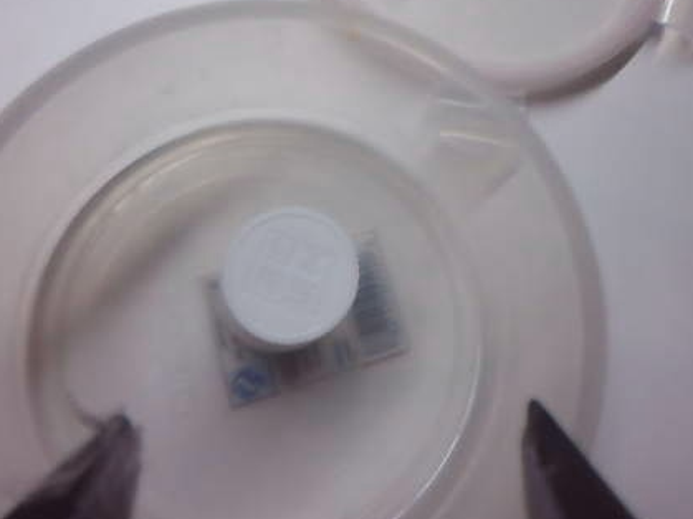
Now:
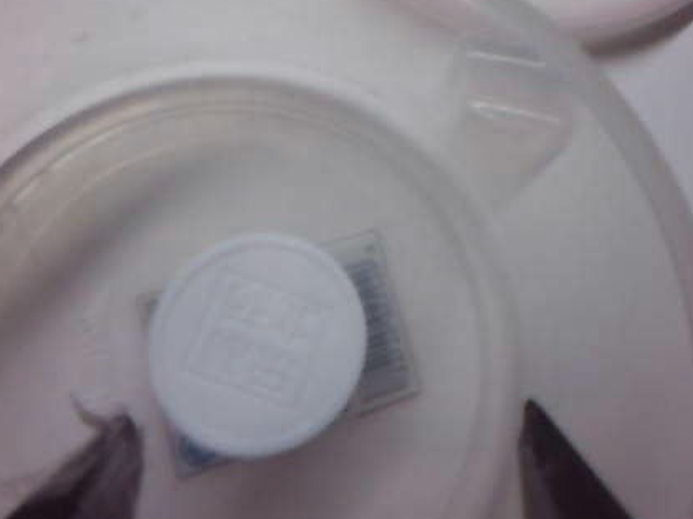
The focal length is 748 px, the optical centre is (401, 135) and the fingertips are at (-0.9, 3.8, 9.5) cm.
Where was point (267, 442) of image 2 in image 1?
[296, 336]
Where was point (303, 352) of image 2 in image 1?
[319, 282]
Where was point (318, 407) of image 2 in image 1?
[328, 315]
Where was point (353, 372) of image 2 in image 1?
[350, 296]
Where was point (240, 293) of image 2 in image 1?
[278, 245]
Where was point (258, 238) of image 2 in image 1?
[289, 211]
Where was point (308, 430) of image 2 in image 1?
[322, 330]
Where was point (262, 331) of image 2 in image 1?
[292, 268]
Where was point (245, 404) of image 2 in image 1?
[283, 311]
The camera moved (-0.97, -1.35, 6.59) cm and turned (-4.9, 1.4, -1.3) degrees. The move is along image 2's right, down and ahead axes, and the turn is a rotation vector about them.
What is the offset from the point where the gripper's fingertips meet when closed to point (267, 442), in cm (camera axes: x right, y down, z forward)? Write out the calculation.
Match in image 1: (296, 336)
Lens distortion: small
Corrected for the turn = (296, 336) rotated by (4.9, -1.4, 1.3) degrees = (276, 267)
Disparity in y = 267 - 442 = -175 px
Pixels from centre = 267 - 135 = 132 px
Depth = (focal length * move down - pixels from centre * move ahead) / disparity = (748 * (-1.35) - 132 * 6.59) / (-175) = (-1009.8 - 869.88) / (-175) = -1879.68 / (-175) = 10.7 cm
Right of the camera = (x - centre x) * depth / focal length = (267 - 401) * 10.7 / 748 = -1.9 cm
Down from the camera = (y - centre y) * depth / focal length = (442 - 135) * 10.7 / 748 = 4.4 cm
From the fingertips = (right, down, depth) - fingertips = (-1.9, 4.4, 10.7) - (-0.9, 3.8, 9.5) = (-1.0, 0.6, 1.2) cm
Between the fingers? maybe
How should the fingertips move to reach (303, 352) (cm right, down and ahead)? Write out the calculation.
Match in image 1: (319, 282)
Lens distortion: small
Corrected for the turn = (319, 282) rotated by (4.9, -1.4, 1.3) degrees = (299, 215)
Disparity in y = 215 - 352 = -137 px
Pixels from centre = 215 - 135 = 80 px
Depth = (focal length * move down - pixels from centre * move ahead) / disparity = (748 * (-1.35) - 80 * 6.59) / (-137) = (-1009.8 - 527.2) / (-137) = -1537 / (-137) = 11.2 cm
Right of the camera = (x - centre x) * depth / focal length = (303 - 401) * 11.2 / 748 = -1.5 cm
Down from the camera = (y - centre y) * depth / focal length = (352 - 135) * 11.2 / 748 = 3.2 cm
From the fingertips = (right, down, depth) - fingertips = (-1.5, 3.2, 11.2) - (-0.9, 3.8, 9.5) = (-0.6, -0.6, 1.7) cm
Between the fingers? no
